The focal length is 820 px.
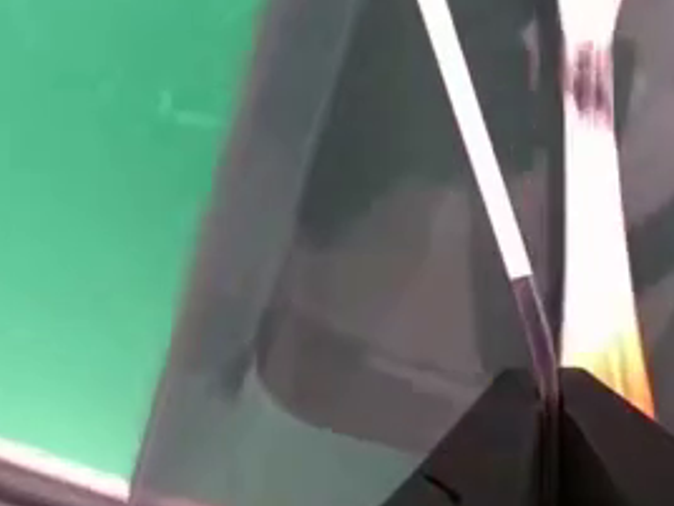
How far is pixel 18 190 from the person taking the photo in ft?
0.693

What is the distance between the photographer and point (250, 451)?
232 mm

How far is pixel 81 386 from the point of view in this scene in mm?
229

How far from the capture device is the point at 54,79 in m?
0.201

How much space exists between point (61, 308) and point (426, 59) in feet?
0.370

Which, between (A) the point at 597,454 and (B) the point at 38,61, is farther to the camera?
(B) the point at 38,61

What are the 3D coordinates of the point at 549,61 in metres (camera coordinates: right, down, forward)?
(0.049, -0.044, 0.183)

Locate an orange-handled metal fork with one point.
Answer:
[584, 109]

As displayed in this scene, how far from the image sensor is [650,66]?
0.591 feet

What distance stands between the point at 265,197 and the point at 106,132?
4.0 centimetres

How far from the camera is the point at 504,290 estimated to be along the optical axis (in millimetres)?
207

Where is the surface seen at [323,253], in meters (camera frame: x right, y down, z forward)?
(-0.003, 0.000, 0.209)

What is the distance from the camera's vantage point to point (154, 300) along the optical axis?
219 mm

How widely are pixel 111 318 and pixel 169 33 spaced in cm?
7.5

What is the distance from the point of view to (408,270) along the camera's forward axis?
0.208m

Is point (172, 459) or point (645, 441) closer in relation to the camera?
point (645, 441)

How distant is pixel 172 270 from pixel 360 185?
53mm

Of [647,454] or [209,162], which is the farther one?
[209,162]
